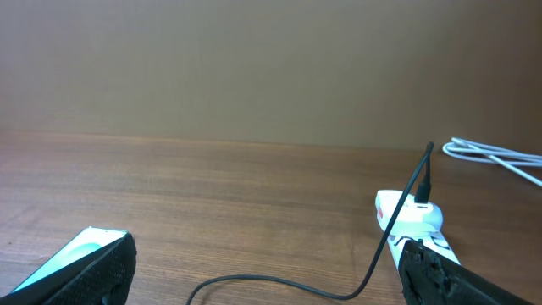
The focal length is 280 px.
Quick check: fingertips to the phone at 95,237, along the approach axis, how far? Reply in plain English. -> The forward offset of the phone at 95,237 from the gripper's fingertips along the gripper's pointing direction is 20.1 cm.
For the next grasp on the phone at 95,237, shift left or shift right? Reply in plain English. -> Measured against the claw, the phone at 95,237 lies left.
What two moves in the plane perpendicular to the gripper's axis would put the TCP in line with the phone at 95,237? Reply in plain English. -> To line the gripper up with the phone at 95,237 in its own frame, it should move 22.5 cm left and 17.6 cm down.
